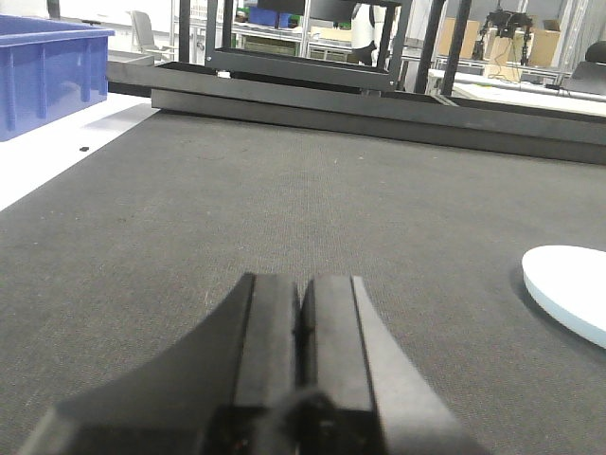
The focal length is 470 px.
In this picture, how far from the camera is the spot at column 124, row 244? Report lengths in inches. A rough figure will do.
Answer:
17 in.
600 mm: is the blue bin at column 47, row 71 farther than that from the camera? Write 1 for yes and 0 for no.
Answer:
1
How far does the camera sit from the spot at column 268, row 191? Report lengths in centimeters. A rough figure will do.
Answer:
61 cm.
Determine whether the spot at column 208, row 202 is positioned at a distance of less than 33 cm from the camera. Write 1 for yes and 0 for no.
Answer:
0
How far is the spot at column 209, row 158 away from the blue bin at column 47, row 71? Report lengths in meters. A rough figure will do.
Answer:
0.40 m.
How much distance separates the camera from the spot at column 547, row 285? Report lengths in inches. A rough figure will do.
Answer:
17 in.
